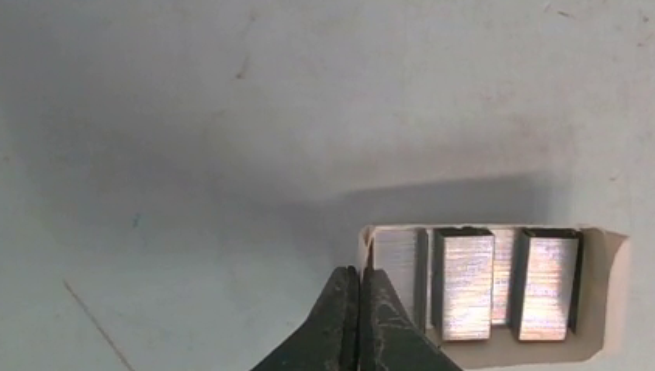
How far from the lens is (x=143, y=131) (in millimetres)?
147

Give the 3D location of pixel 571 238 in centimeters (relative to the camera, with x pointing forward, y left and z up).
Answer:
(16.1, -6.0, -1.3)

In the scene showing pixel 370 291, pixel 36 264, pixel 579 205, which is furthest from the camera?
pixel 579 205

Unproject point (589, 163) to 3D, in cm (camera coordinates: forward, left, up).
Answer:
(16.9, -6.8, 0.6)

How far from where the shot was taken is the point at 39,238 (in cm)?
14.7

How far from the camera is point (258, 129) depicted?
0.496 ft

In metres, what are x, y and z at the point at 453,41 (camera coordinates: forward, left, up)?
(0.156, -0.030, 0.034)

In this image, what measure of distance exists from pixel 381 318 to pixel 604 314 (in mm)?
75

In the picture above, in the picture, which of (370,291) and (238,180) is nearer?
(370,291)

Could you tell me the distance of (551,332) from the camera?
0.163 metres

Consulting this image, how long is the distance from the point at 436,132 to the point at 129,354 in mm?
89

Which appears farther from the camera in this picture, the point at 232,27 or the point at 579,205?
the point at 579,205

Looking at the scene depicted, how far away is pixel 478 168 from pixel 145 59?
0.081 m

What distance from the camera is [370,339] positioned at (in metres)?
0.101

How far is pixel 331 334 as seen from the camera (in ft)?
0.335

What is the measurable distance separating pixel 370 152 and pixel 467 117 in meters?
0.026

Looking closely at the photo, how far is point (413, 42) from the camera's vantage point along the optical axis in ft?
0.505

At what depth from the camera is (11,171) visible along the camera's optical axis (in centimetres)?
14.3

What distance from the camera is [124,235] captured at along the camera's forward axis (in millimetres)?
150

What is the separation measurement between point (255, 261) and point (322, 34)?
0.054 m

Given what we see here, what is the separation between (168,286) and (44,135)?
0.042m

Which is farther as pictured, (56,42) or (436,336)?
(436,336)

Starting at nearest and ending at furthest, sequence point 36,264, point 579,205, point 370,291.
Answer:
1. point 370,291
2. point 36,264
3. point 579,205
